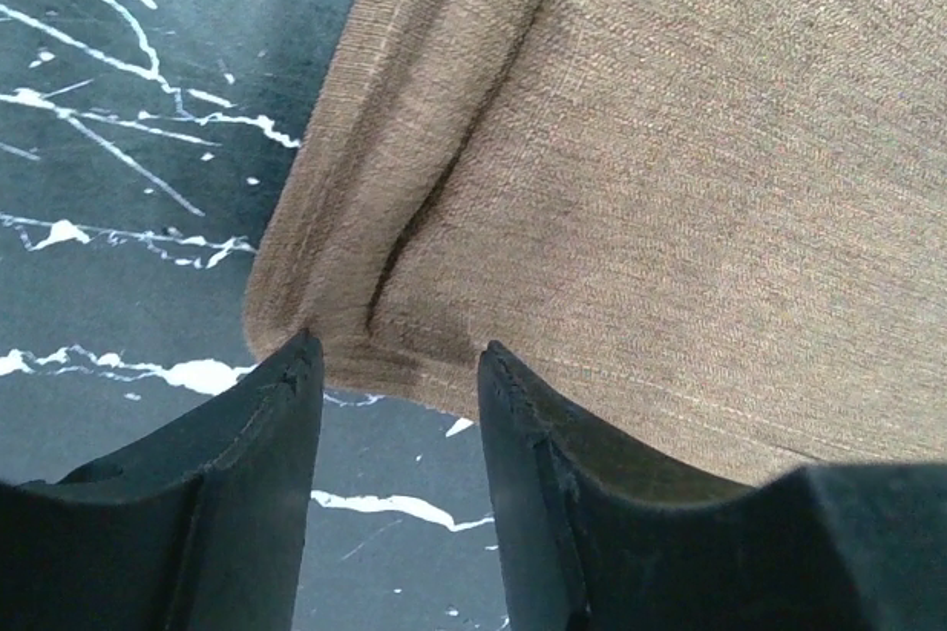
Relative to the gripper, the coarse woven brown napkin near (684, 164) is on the right.
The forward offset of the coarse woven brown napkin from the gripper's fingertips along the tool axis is 4 centimeters.
